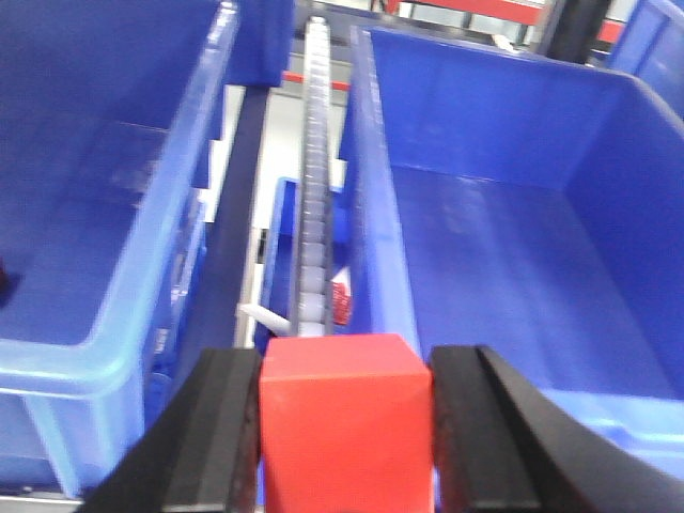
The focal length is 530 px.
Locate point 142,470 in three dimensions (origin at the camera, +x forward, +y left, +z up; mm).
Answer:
(75, 28, -33)

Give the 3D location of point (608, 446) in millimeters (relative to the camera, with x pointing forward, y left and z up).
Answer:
(75, -38, -29)

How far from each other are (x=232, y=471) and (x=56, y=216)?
20.35 inches

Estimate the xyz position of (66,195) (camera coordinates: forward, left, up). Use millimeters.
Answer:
(542, 279, 45)

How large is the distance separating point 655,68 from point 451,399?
1056 mm

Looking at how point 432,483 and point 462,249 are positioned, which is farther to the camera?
point 462,249

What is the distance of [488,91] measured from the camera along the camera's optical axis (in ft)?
2.094

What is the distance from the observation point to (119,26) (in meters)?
0.573

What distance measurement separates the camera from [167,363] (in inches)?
16.04

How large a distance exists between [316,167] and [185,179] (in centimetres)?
35.6

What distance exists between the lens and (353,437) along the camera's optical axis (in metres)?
0.100

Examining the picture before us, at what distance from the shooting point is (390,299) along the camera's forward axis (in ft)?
0.965

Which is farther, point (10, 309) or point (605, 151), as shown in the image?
point (605, 151)

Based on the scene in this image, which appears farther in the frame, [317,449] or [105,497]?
[317,449]

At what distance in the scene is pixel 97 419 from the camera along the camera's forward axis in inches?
10.68

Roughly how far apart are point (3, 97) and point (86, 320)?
1.162ft

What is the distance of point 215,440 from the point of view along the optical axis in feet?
0.266

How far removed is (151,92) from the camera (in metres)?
0.621

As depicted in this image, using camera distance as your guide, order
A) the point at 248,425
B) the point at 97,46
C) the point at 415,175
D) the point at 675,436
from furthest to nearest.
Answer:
the point at 415,175 → the point at 97,46 → the point at 675,436 → the point at 248,425

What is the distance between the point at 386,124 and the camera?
0.666m

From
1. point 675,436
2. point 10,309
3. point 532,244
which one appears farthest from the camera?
point 532,244

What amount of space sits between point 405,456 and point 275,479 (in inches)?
1.01

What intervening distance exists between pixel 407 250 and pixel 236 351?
1.623 feet
